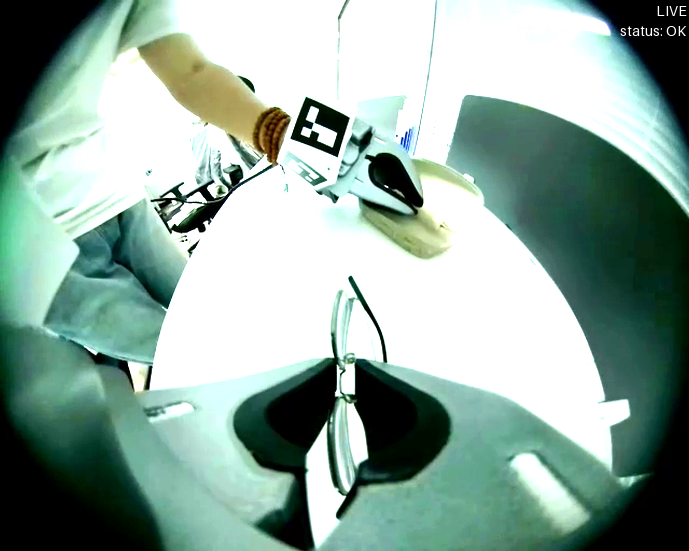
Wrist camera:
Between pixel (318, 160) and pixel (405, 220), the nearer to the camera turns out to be pixel (318, 160).
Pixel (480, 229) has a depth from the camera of 0.259 m.
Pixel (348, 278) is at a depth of 0.182 m.
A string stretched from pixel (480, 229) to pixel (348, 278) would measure 0.286 m.
